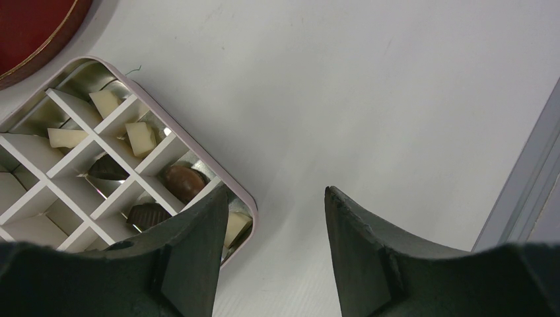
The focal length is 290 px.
fingertips to the red plate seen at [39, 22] under 48 centimeters? True or false?
Answer: True.
